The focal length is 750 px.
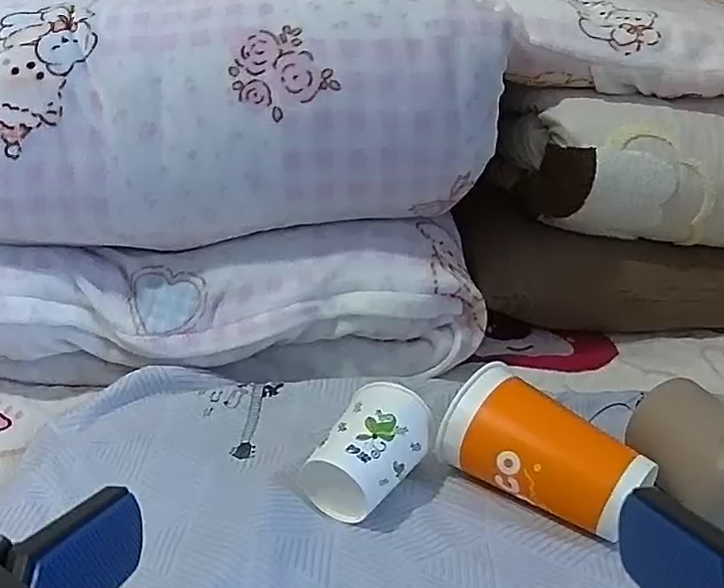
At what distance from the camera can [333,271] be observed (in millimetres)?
625

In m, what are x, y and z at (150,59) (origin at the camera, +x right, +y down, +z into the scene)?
(-0.167, -0.187, 0.558)

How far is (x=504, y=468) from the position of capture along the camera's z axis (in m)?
0.474

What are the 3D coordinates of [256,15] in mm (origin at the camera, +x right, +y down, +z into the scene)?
(-85, -225, 571)

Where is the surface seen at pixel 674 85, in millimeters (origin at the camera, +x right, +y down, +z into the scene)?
(324, -219, 710)

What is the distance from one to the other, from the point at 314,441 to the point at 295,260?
0.514ft

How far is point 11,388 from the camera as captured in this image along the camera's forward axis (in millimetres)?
621

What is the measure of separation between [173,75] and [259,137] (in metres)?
0.086

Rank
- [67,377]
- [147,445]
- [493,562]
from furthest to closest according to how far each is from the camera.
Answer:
[67,377], [147,445], [493,562]

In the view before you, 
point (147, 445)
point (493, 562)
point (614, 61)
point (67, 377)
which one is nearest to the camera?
point (493, 562)

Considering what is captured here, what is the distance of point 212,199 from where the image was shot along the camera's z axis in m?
0.591

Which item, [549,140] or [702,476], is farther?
[549,140]

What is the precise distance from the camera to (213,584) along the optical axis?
40.9cm

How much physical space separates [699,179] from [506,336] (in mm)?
265

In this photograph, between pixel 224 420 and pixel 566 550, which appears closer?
pixel 566 550

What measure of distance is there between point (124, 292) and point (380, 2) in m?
0.328

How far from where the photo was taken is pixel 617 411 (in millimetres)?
607

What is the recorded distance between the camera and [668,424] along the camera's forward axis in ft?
1.597

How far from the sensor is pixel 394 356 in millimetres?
649

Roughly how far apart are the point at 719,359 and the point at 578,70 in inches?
13.31

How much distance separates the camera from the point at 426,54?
575 millimetres

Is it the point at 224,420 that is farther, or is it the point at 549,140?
the point at 549,140

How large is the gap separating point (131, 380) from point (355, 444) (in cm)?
22.9
